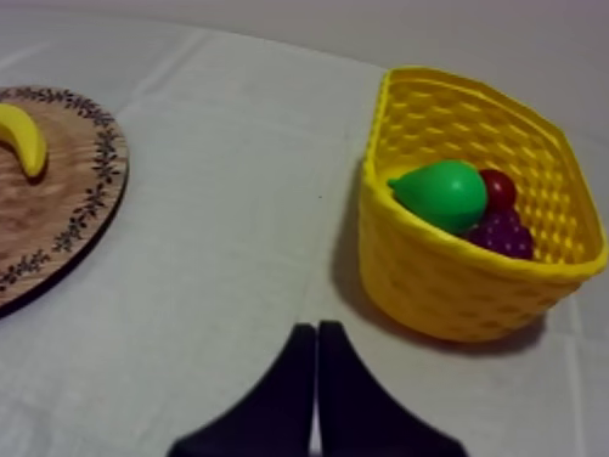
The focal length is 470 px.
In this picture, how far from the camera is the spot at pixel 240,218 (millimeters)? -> 371 mm.
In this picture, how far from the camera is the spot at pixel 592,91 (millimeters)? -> 560 mm.
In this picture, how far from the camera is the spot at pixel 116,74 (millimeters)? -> 494 mm.
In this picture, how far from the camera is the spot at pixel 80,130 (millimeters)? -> 403 mm.
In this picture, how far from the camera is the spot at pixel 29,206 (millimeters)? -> 339 mm.
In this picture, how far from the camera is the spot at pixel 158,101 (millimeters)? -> 467 mm.
